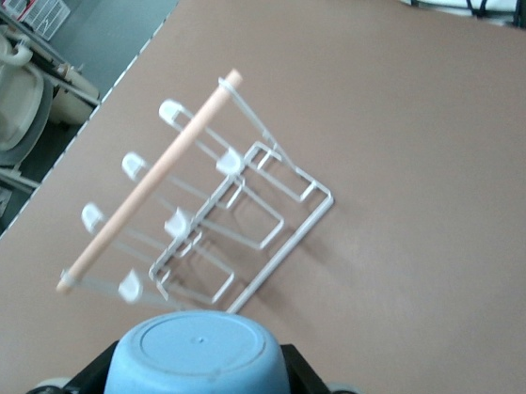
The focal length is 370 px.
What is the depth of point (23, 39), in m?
1.490
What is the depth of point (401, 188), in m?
0.375
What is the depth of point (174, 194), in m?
0.525
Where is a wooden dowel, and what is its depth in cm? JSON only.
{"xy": [217, 99], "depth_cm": 31.0}
